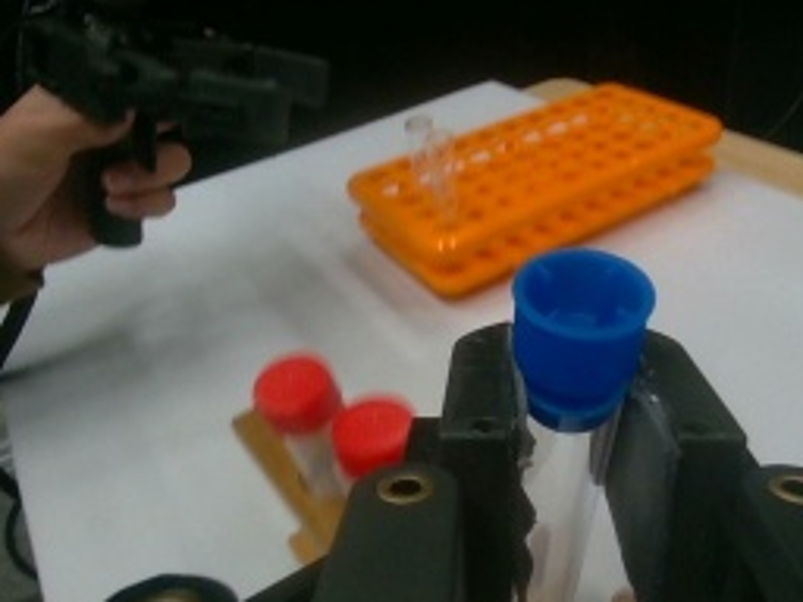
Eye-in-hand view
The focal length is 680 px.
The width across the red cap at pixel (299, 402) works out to 2.1 centimetres.
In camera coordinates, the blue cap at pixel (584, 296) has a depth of 8.7 centimetres.
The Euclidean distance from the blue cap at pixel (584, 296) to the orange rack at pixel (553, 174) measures 36.9 centimetres.
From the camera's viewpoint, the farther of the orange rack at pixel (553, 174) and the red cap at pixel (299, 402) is the orange rack.
